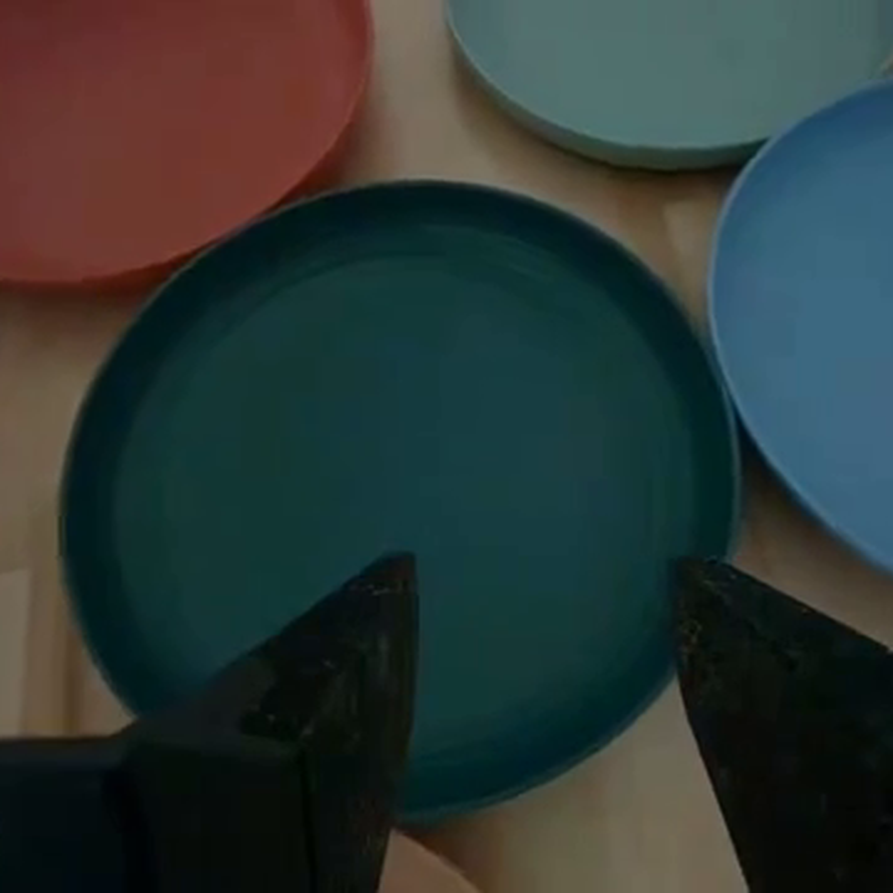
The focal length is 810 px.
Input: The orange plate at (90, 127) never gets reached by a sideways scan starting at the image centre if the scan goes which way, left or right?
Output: right
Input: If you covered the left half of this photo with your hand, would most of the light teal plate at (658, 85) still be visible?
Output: yes
